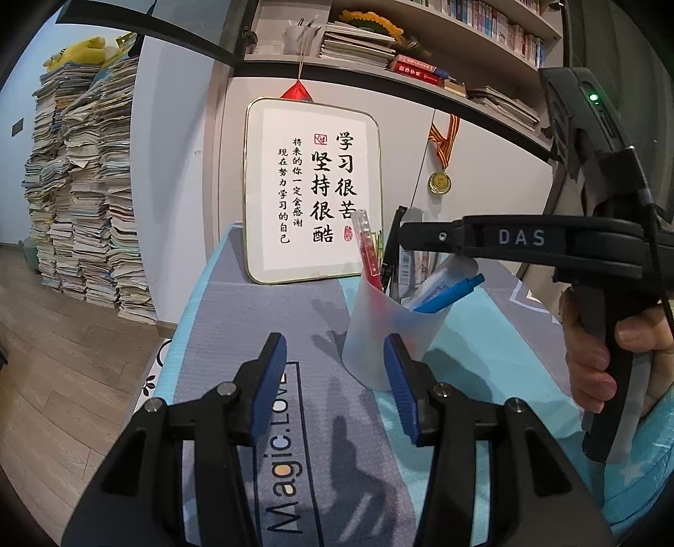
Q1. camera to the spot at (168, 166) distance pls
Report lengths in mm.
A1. Roughly 489 mm.

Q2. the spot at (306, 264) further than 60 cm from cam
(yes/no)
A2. no

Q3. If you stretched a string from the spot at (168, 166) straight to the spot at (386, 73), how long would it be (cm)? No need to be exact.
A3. Somewhere around 58 cm.

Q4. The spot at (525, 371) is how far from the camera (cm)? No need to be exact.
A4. About 24 cm from the camera.

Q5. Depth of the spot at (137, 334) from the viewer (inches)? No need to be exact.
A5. I'd say 29 in.

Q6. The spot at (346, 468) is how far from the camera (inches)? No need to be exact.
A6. 6 in.

